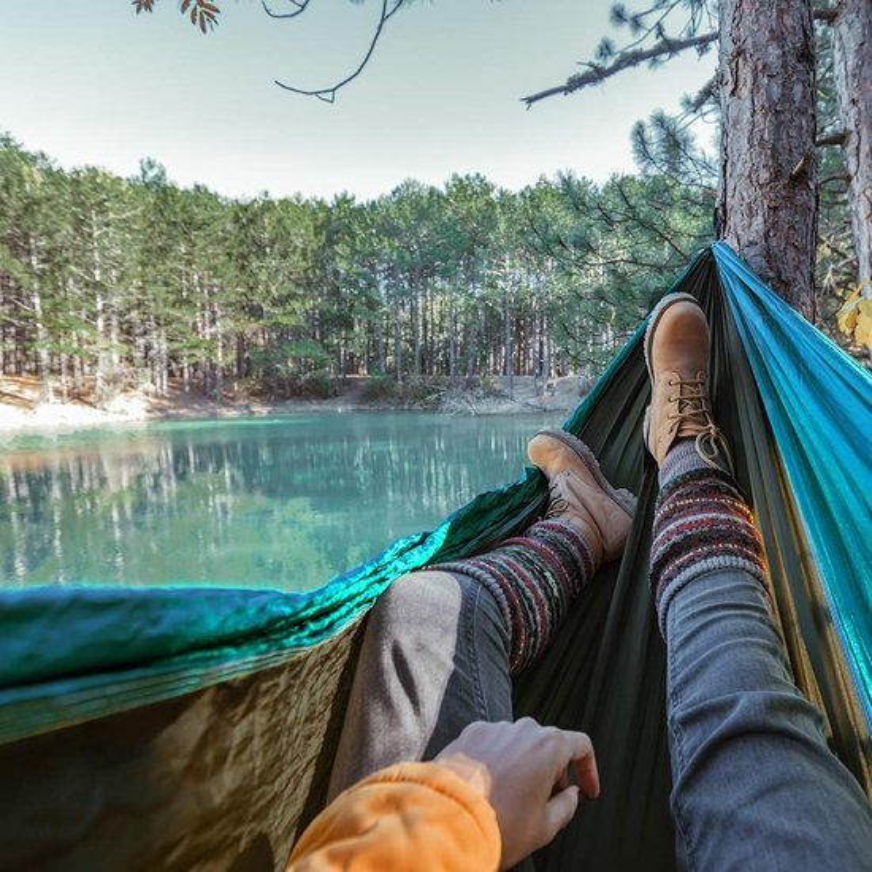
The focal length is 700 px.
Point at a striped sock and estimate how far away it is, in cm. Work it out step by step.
Position in the image: (698, 528)
Endpoints: (663, 631), (692, 443)
Size in pixels = √((692 − 663)² + (631 − 443)²) = 190 px
Real size ≈ 21.2 cm
Depth = focal length × real size / size in pixels = 700 × 21.2 / 190 = 78.1 cm
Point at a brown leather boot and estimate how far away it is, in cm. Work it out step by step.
Position in the image: (680, 382)
Endpoints: (669, 294), (709, 465)
Size in pixels = √((709 − 669)² + (465 − 294)²) = 176 px
Real size ≈ 25.7 cm
Depth = focal length × real size / size in pixels = 700 × 25.7 / 176 = 102.2 cm
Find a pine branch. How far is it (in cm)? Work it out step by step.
Position in the image: (620, 65)
Endpoints: (522, 102), (715, 32)
Size in pixels = √((715 − 522)² + (102 − 32)²) = 205 px
Real size ≈ 55.9 cm
Depth = focal length × real size / size in pixels = 700 × 55.9 / 205 = 190.9 cm
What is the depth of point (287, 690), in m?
0.542
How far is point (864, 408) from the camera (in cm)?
72.6
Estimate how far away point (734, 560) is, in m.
0.728
